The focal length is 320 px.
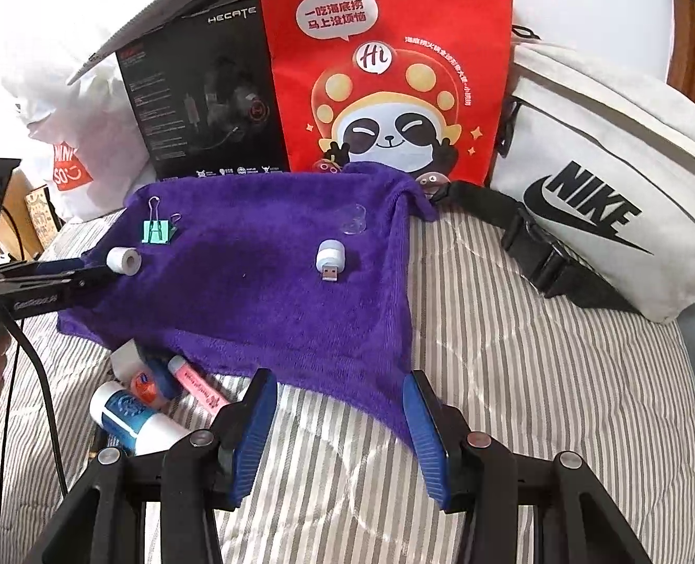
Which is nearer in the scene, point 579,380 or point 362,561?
point 362,561

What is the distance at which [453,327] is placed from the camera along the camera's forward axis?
0.24 m

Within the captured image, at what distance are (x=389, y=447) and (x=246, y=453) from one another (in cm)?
13.6

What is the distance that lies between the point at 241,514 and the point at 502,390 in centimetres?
19.4

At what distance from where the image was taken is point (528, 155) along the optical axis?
10.46 inches

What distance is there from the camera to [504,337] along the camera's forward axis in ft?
0.75

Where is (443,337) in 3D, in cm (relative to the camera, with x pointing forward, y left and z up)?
(23.2, -7.2, -4.1)

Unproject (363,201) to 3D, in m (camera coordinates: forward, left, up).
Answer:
(0.313, -0.016, 0.080)

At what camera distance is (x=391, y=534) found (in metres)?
0.14

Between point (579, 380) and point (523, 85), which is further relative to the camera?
point (523, 85)

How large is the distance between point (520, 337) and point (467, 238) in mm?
117

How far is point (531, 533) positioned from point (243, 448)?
0.629 feet

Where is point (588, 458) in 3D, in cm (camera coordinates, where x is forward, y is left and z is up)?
(15.4, -17.3, -12.2)

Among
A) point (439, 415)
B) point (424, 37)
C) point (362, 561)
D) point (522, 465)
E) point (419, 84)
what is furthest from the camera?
point (419, 84)

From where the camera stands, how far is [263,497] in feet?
0.53

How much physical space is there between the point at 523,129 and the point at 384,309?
9.10 inches

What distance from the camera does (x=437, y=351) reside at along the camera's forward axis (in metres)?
0.22

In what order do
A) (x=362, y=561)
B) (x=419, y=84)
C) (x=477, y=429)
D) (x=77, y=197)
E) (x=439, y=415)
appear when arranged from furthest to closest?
1. (x=77, y=197)
2. (x=419, y=84)
3. (x=477, y=429)
4. (x=362, y=561)
5. (x=439, y=415)

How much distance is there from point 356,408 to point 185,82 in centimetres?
38.1

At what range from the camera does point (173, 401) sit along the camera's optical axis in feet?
0.67

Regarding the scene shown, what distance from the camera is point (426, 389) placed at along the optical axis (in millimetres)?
105

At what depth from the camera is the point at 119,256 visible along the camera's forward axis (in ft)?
0.90
